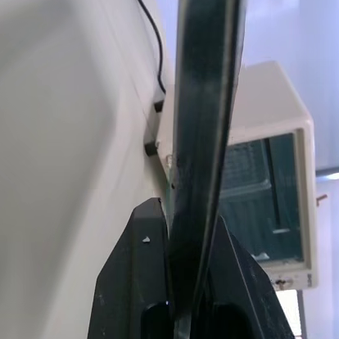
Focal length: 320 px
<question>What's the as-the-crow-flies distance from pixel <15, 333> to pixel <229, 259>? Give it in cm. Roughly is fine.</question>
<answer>12</answer>
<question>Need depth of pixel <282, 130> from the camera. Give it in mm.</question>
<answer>373</answer>
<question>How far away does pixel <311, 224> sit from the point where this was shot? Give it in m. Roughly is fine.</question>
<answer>0.45</answer>
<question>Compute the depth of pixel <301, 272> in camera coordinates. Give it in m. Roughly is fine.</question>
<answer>0.52</answer>
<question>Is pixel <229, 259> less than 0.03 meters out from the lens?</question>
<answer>no</answer>
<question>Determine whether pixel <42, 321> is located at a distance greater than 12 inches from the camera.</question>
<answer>no</answer>
